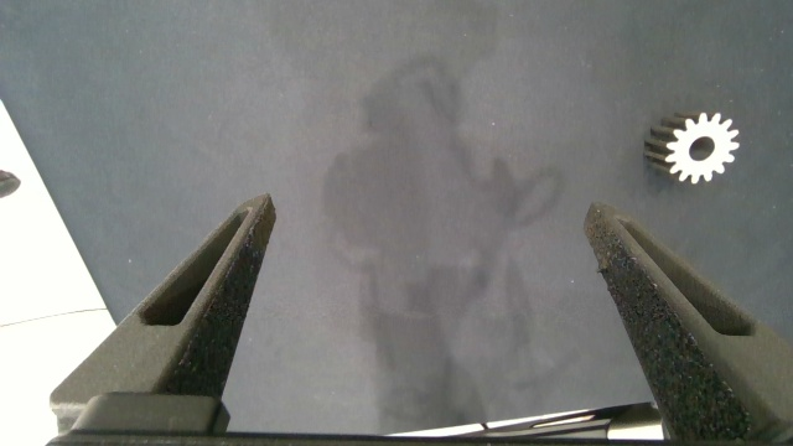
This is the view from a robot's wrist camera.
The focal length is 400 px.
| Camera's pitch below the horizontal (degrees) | 71 degrees |
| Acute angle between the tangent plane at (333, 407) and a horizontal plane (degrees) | 0 degrees |
